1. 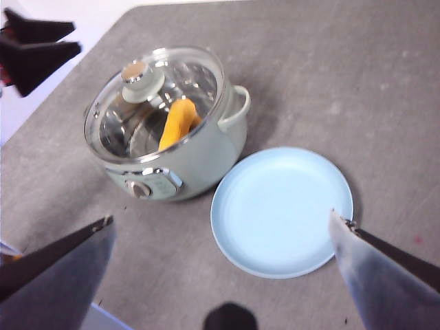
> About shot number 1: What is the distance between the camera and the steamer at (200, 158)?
43.8cm.
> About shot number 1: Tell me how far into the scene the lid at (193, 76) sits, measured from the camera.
53.5cm.
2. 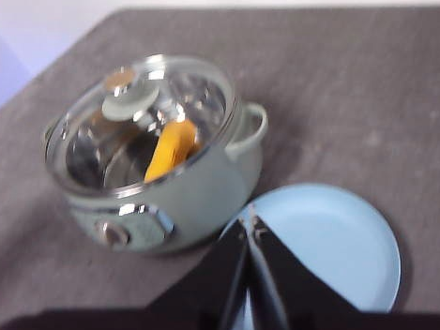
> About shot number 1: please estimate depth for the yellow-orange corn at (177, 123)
50.9cm.
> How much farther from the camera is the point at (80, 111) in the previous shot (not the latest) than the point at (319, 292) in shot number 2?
68.3cm.
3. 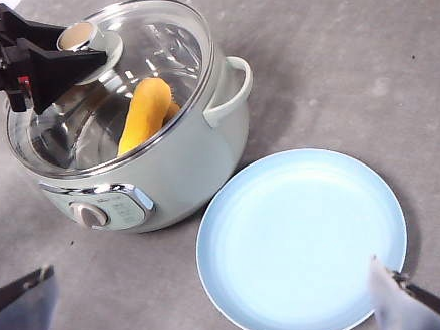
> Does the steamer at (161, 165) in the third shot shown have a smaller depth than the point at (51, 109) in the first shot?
Yes.
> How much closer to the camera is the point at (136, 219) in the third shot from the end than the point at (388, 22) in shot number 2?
16.6cm.
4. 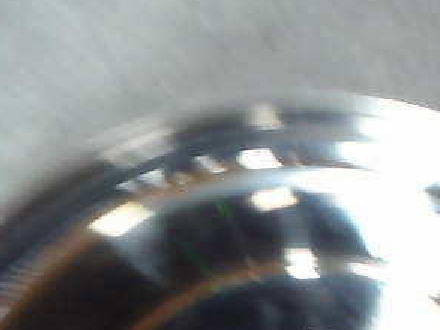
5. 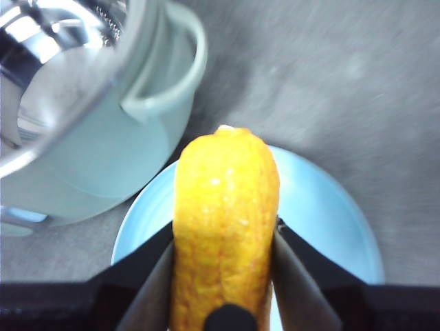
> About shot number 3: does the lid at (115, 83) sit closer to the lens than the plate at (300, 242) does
No.
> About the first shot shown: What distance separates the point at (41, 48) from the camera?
34.0cm.
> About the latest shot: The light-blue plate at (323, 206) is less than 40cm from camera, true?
Yes.
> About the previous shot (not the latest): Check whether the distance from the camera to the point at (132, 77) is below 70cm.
Yes.
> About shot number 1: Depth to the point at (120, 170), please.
44.0cm.
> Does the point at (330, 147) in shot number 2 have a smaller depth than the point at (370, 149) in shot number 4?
No.
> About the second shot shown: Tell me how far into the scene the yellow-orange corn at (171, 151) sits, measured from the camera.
53.4cm.
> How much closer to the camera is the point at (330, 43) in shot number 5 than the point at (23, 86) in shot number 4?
15.7cm.
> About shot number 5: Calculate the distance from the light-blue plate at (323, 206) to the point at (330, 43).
16.1cm.
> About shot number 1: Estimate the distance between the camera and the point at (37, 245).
57.4cm.
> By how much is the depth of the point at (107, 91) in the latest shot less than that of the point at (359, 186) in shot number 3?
28.1cm.
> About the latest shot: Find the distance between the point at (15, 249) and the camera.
28.7cm.
